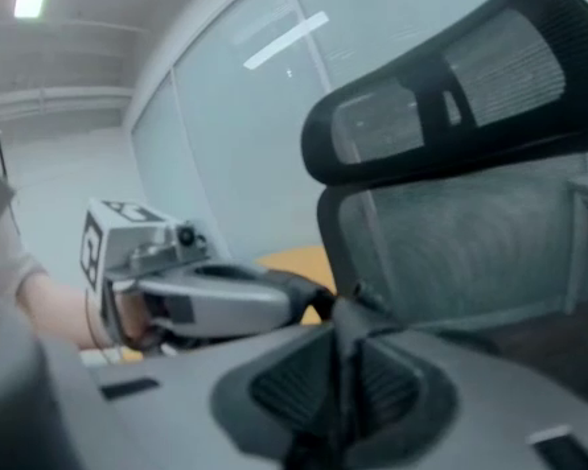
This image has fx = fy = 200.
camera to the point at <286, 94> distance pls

Measured from the camera, the point at <286, 94> is 0.865 m away.

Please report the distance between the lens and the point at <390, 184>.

Measured from the camera, the point at <390, 184> is 0.259 m away.

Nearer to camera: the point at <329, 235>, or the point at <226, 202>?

Measured from the camera, the closer of the point at <329, 235> and the point at <226, 202> is the point at <329, 235>.

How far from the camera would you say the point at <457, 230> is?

The depth at the point at <457, 230> is 0.193 m.

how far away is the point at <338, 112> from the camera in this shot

The point at <338, 112> sits 0.244 m from the camera.

